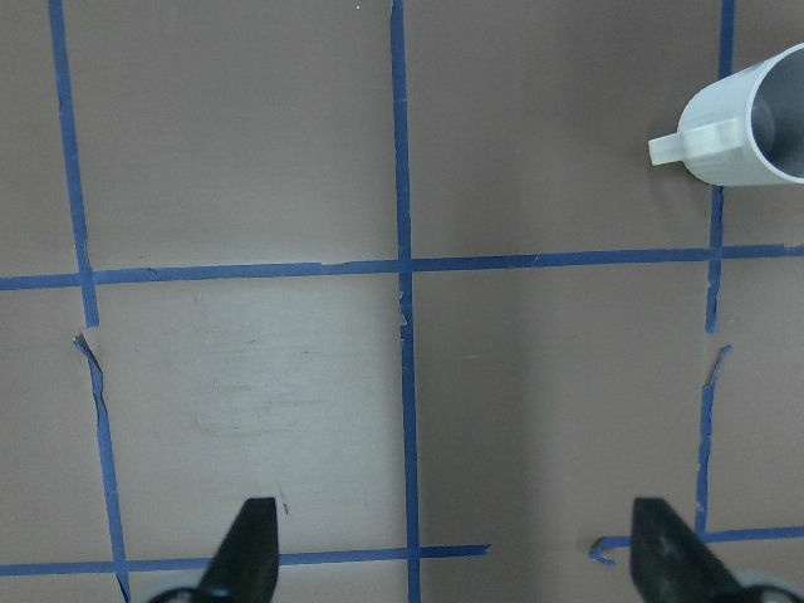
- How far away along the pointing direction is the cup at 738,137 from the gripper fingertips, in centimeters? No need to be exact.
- 20 centimeters.
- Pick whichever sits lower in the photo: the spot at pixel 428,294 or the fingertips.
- The fingertips.
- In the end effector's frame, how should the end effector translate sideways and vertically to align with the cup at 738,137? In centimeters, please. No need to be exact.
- Right by 19 centimeters; up by 14 centimeters.
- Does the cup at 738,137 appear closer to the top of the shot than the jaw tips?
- Yes.
